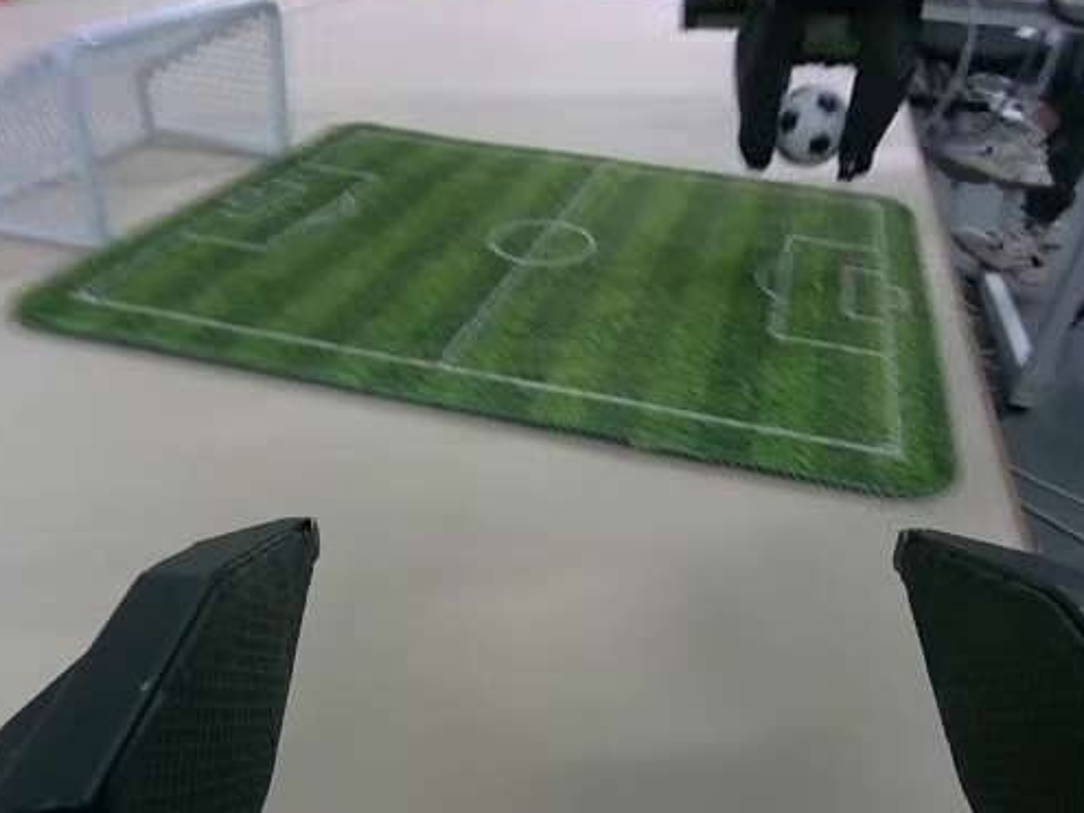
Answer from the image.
### Edge to edge, how wide is the ball near [809, 123], in metres?
0.020m

### Work out how far the ball near [809, 123] is from the camera's viewpoint. Measure in metres.
0.285m

